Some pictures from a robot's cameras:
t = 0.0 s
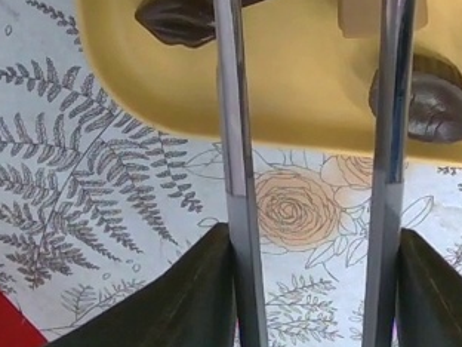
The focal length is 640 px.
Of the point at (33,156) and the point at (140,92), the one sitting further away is the point at (33,156).
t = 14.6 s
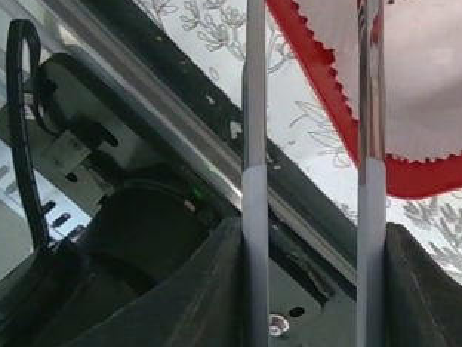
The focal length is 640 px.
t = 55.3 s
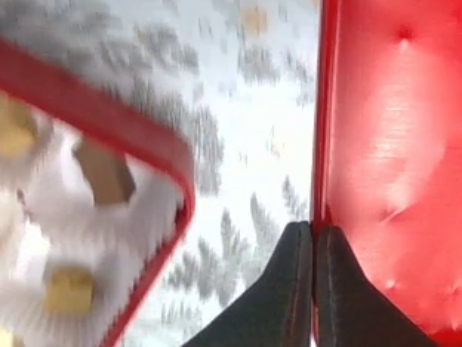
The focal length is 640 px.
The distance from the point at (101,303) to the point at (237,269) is 7.3cm.
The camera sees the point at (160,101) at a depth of 32.3cm.
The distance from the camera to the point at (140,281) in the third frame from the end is 29.7cm.
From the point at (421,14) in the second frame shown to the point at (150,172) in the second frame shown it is 16.2cm.
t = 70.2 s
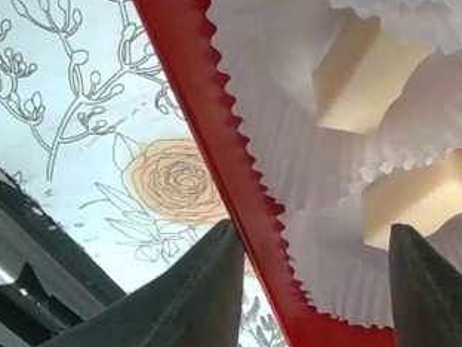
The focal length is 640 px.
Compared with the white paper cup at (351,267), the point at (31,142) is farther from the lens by 2.8cm.
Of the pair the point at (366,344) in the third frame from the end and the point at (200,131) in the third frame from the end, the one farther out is the point at (200,131) in the third frame from the end.
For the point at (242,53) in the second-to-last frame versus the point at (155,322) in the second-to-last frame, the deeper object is the point at (155,322) in the second-to-last frame.
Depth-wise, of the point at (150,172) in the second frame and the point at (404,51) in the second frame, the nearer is the point at (404,51) in the second frame.
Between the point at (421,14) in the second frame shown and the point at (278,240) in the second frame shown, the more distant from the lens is the point at (278,240) in the second frame shown.
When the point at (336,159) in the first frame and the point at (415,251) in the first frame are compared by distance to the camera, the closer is the point at (415,251) in the first frame.
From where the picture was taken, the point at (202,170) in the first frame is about 25.2cm away.
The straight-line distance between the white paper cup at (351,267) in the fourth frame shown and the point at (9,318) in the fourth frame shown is 15.8cm.
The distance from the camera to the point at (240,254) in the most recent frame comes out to 13.2cm.
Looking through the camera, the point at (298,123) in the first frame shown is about 22.0cm away.
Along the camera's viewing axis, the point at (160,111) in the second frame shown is 33.1cm out.
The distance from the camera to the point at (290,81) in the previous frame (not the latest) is 32.4cm.
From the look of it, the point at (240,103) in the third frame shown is 32.6cm from the camera.
